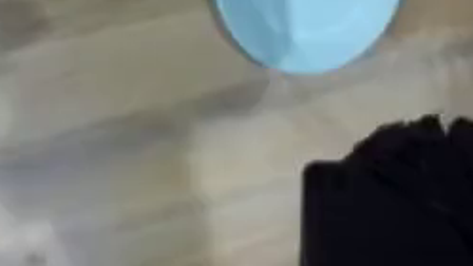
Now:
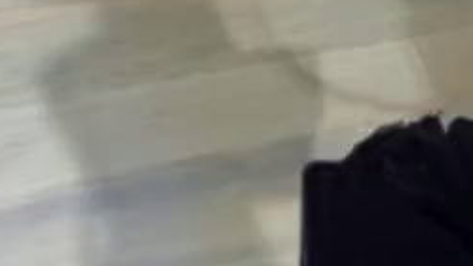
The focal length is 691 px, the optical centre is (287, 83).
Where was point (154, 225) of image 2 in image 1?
[73, 192]
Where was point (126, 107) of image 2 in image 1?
[32, 68]
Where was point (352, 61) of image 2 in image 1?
[286, 5]
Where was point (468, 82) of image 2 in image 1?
[407, 22]
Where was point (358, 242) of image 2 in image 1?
on the gripper
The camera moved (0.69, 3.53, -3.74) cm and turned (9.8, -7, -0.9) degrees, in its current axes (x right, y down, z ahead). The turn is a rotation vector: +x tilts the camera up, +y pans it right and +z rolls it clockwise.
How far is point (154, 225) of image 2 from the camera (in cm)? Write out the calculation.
In image 1: (73, 192)
Lens distortion: small
With the camera's turn undone = (73, 192) rotated by (-9.8, 7, 0.9) degrees = (153, 310)
Parallax in y = 310 - 225 = 85 px
Pixels from centre = 310 - 83 = 227 px
Depth = (focal length × move down - pixels from centre × move ahead) / parallax = (691 × 3.53 - 227 × (-3.74)) / 85 = (2439.23 - (-848.98)) / 85 = 3288.21 / 85 = 38.7 cm
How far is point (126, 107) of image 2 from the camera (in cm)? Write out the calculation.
In image 1: (32, 68)
Lens distortion: small
With the camera's turn undone = (32, 68) rotated by (-9.8, 7, 0.9) degrees = (122, 182)
Parallax in y = 182 - 107 = 75 px
Pixels from centre = 182 - 83 = 99 px
Depth = (focal length × move down - pixels from centre × move ahead) / parallax = (691 × 3.53 - 99 × (-3.74)) / 75 = (2439.23 - (-370.26)) / 75 = 2809.49 / 75 = 37.5 cm
